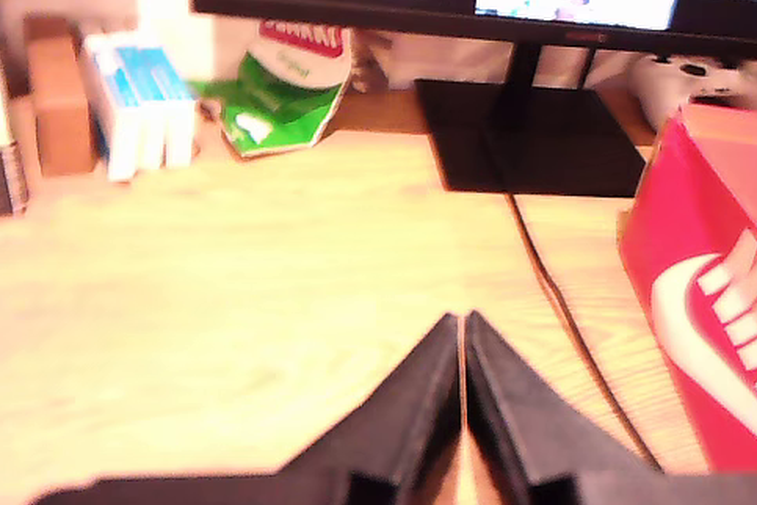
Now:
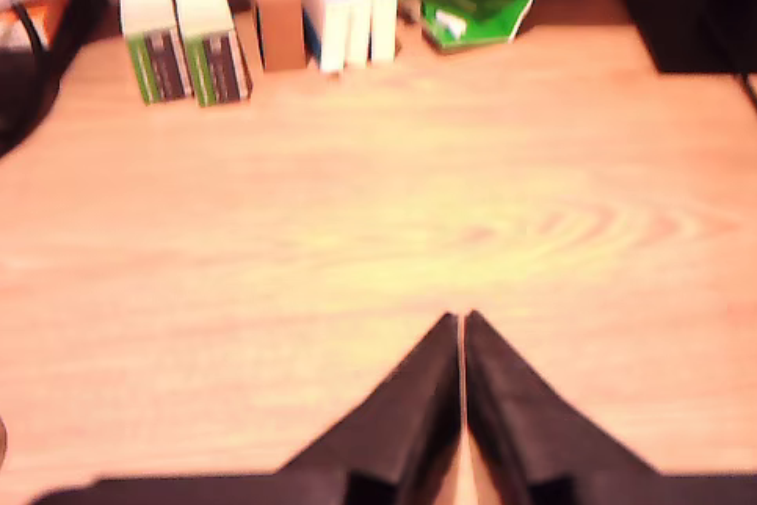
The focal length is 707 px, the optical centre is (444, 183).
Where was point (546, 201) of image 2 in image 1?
[334, 336]
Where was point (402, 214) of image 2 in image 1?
[189, 356]
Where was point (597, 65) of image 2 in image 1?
[391, 177]
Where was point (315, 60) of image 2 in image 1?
[103, 164]
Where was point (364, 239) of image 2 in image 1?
[148, 389]
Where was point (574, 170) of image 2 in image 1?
[363, 299]
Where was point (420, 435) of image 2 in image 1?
on the gripper
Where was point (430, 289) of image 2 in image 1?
[214, 446]
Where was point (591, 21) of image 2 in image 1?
[389, 126]
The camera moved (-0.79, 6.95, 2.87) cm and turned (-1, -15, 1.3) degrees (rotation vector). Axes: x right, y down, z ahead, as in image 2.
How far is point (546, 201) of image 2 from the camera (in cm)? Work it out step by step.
In image 1: (334, 336)
Lens distortion: small
With the camera's turn undone = (334, 336) rotated by (1, 15, -1.3) degrees = (524, 323)
Shift in y = 323 − 201 = 122 px
Pixels from centre = 323 − 183 = 140 px
Depth = (focal length × move down − pixels from centre × move ahead) ÷ shift = (707 × 6.95 − 140 × 2.87) ÷ 122 = (4913.65 − 401.8) ÷ 122 = 4511.85 ÷ 122 = 37.0 cm
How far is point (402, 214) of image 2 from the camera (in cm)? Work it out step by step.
In image 1: (189, 356)
Lens distortion: small
With the camera's turn undone = (189, 356) rotated by (1, 15, -1.3) degrees = (388, 337)
Shift in y = 337 − 214 = 123 px
Pixels from centre = 337 − 183 = 154 px
Depth = (focal length × move down − pixels from centre × move ahead) ÷ shift = (707 × 6.95 − 154 × 2.87) ÷ 123 = (4913.65 − 441.98) ÷ 123 = 4471.67 ÷ 123 = 36.4 cm
